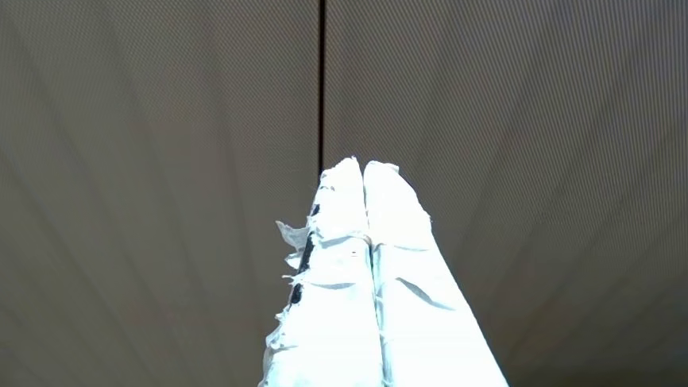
<question>Compute the depth of point (130, 55) in camera coordinates. A rough figure will do.</question>
<answer>Its depth is about 10 inches.</answer>
<question>From where this photo was taken, how far away is point (241, 233)? A rough figure will do.</question>
<answer>14 inches or so.</answer>
<question>In this picture, how far from the camera is point (98, 1)? A rough figure will do.</question>
<answer>I'd estimate 9 inches.</answer>
